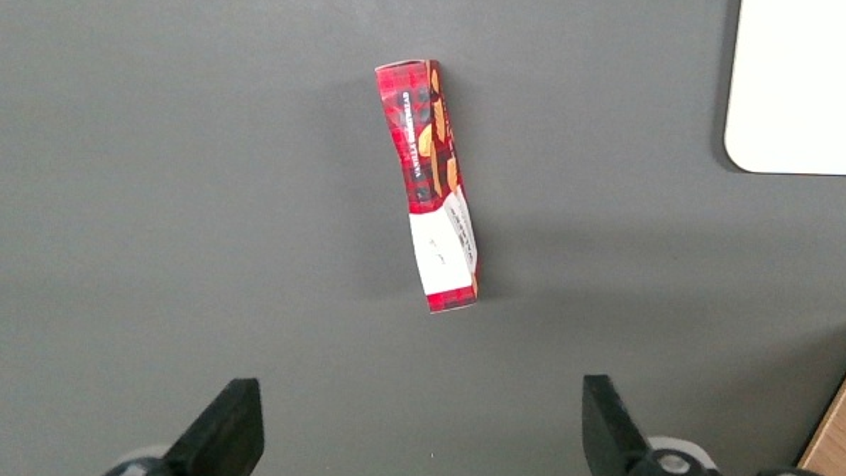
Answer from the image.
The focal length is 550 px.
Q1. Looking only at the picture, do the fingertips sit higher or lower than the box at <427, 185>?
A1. The fingertips are lower in the picture.

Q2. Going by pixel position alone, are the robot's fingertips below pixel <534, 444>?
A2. No.

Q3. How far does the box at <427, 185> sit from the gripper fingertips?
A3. Around 300 mm to the box at <427, 185>.

